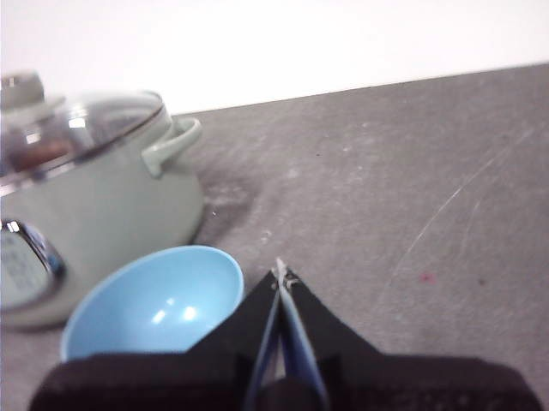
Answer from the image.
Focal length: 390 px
Is the plate located at 154,300 inside 31 centimetres of the manipulator's finger tips?
Answer: yes
